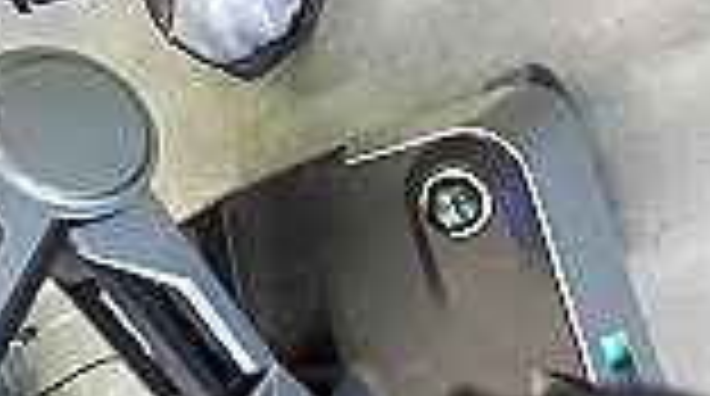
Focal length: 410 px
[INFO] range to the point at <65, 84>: 0.30 meters
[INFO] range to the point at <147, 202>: 0.33 meters
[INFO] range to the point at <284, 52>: 0.65 meters
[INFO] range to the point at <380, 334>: 0.39 meters
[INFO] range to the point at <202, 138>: 0.89 meters
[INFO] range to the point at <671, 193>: 0.47 meters
